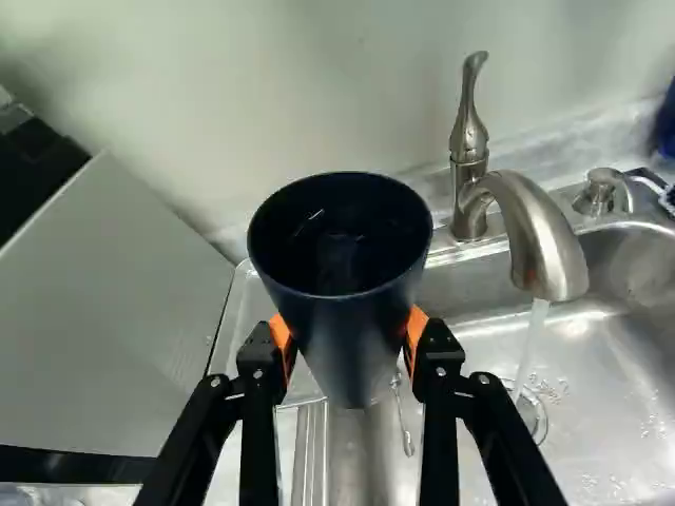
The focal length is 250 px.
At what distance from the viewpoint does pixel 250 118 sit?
1.294 feet

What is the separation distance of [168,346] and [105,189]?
9.43 inches

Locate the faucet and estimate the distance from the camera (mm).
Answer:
(537, 233), 195 mm

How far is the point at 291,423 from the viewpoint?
364 millimetres

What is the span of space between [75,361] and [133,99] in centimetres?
36.4

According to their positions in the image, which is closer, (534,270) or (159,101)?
(534,270)

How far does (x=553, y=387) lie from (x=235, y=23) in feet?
2.48

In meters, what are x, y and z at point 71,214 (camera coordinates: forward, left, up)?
(0.298, 0.335, 0.059)

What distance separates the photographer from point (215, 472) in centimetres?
35.8

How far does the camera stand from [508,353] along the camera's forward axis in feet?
1.67

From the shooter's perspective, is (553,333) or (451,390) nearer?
(451,390)

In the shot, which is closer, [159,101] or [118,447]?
[118,447]

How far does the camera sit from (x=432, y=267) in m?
0.45

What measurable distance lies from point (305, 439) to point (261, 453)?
309mm

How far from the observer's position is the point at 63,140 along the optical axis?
1.059 ft

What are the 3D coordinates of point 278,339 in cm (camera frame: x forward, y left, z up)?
(14.6, 4.0, -4.4)

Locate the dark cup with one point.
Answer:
(354,306)

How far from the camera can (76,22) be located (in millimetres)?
290

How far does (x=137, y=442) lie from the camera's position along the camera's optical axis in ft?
1.01
